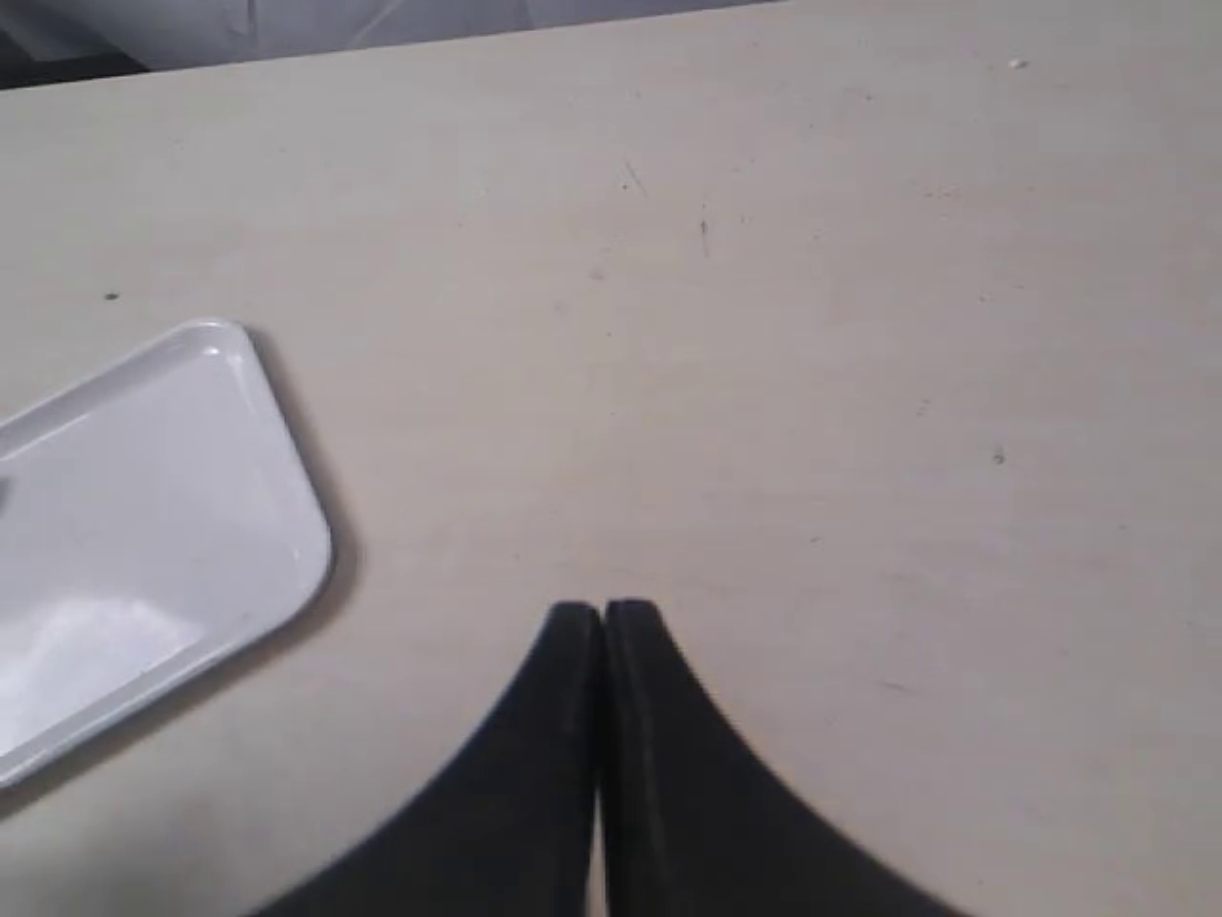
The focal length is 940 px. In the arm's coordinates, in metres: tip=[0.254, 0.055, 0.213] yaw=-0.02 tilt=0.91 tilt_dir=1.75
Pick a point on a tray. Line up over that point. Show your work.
Tray: pixel (136, 535)
Going straight down, the gripper lands at: (764, 859)
Offset right in the image ≈ -0.284 m
Offset up in the image ≈ 0.143 m
Image right, in the arm's axes = (cos(yaw), sin(yaw)) = (cos(-0.02), sin(-0.02)) = (1.000, -0.020)
Image up, in the arm's axes = (-sin(yaw), cos(yaw)) = (0.020, 1.000)
Move = offset right * image right + offset up * image up = -0.284 * (1.000, -0.020) + 0.143 * (0.020, 1.000) = (-0.281, 0.149) m
New position = tip + move = (0.254, 0.055) + (-0.281, 0.149) = (-0.027, 0.204) m
Distance to move = sqrt((-0.281)^2 + 0.149^2) = 0.318 m
Lined up already (within 0.02 m)? 0.318 >= 0.02, so no
